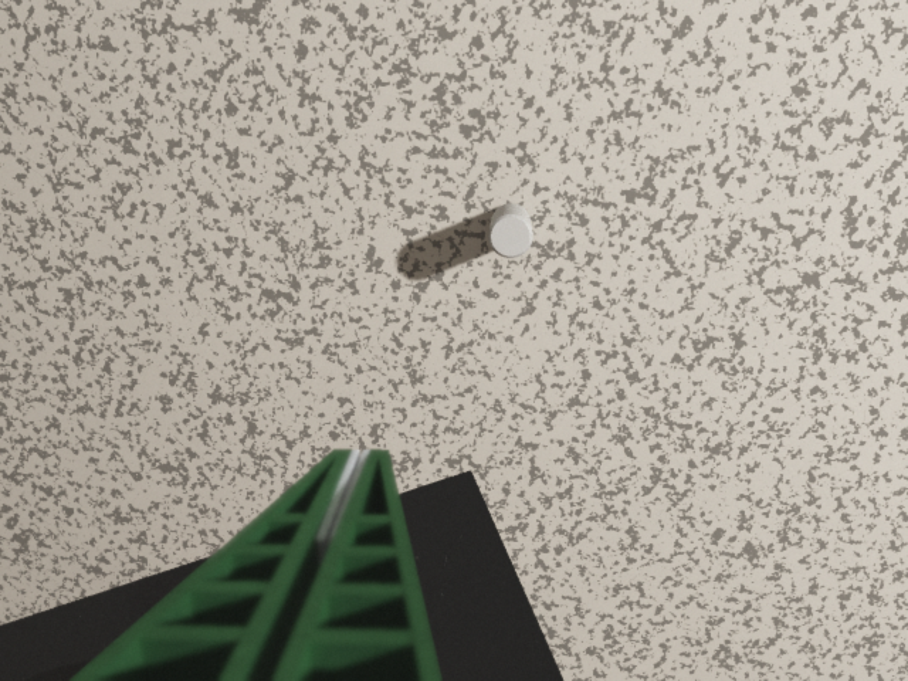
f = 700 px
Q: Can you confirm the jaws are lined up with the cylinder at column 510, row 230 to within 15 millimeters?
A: no
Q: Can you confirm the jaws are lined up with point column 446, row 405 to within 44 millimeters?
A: no
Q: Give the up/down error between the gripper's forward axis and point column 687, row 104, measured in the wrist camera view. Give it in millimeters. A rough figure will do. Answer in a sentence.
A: Nudge it 63 millimeters up.
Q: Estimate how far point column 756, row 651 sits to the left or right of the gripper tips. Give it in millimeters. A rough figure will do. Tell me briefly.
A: Maybe 196 millimeters to the right.
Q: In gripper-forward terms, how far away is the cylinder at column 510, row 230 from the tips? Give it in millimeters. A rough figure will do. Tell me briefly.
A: 228 millimeters from the fingertips.
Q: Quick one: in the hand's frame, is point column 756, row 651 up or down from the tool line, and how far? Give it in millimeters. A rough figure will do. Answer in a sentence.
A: Jog 269 millimeters down.
